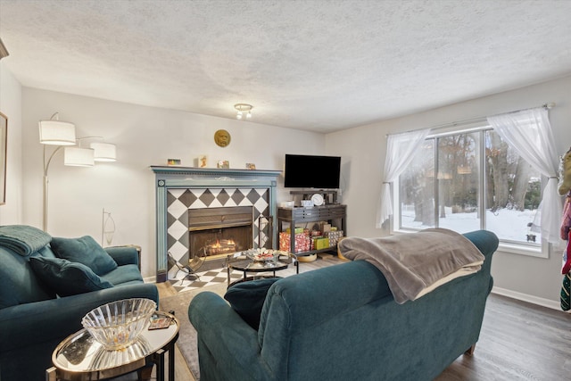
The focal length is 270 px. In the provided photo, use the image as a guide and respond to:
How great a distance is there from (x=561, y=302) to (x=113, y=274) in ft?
14.3

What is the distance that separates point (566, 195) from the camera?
2746 mm

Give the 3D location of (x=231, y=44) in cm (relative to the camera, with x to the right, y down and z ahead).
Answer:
(-43, -118, 220)

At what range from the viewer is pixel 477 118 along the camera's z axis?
3.54 metres

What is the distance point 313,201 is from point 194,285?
100 inches

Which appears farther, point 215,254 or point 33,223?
point 215,254

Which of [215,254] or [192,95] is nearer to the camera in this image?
[192,95]

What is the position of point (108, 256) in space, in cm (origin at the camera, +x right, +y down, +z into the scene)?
(-174, 65, 269)

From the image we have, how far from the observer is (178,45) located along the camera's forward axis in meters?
2.21

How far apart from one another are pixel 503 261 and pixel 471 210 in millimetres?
722

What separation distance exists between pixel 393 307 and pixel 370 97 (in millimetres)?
2841

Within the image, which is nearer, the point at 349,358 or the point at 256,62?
the point at 349,358

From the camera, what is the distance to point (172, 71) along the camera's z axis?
2.72 m

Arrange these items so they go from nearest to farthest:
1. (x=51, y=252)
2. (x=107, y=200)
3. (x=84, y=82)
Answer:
1. (x=51, y=252)
2. (x=84, y=82)
3. (x=107, y=200)

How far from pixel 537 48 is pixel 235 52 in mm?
2544

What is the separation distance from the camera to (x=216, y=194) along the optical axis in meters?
4.44

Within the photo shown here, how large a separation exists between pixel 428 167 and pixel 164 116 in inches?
160

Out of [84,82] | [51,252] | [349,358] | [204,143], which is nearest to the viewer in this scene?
[349,358]

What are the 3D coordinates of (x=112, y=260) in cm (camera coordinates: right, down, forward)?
(-172, 70, 273)

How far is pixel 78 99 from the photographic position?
3400mm

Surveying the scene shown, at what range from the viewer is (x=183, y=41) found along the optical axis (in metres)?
2.16

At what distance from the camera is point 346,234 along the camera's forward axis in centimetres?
539

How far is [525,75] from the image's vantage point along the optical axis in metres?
2.84
